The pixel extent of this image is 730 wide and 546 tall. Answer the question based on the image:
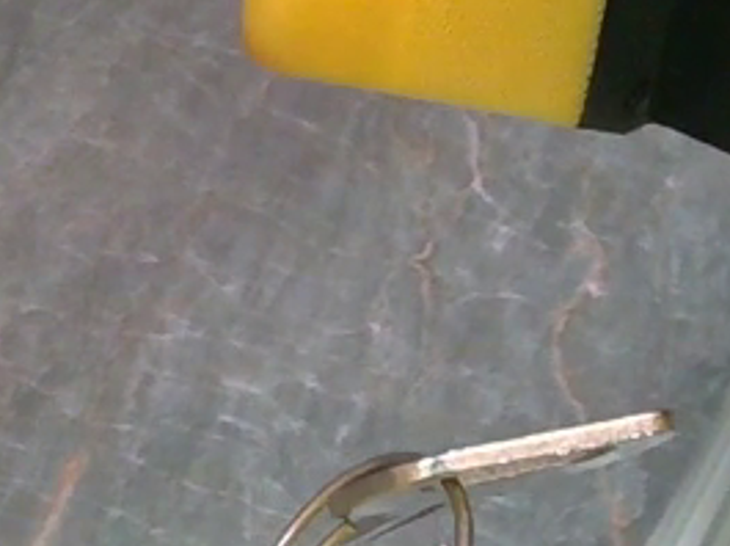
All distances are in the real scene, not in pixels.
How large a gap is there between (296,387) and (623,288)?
15.9cm

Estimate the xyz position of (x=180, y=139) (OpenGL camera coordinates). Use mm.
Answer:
(-71, 51, -410)

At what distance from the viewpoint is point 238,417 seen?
0.386m

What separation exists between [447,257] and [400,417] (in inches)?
2.76

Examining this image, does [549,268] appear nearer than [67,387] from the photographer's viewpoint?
No

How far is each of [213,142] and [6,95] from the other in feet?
0.261

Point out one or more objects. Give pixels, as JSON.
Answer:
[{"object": "thin silvery metal key", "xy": [555, 448]}]

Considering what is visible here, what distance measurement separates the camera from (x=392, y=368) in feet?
1.368

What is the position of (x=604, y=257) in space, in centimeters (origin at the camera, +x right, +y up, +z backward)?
(10.2, 0.7, -47.5)

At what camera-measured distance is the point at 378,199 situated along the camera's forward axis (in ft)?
1.436

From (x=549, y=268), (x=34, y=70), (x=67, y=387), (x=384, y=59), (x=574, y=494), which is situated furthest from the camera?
(x=549, y=268)

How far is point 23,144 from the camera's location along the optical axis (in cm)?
38.3

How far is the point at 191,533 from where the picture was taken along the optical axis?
1.203ft

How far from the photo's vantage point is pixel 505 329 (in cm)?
44.3

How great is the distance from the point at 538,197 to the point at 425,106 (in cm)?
6.2

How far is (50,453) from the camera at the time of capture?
35.5cm

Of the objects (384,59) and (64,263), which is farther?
(64,263)

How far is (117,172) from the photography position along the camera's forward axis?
39.5cm
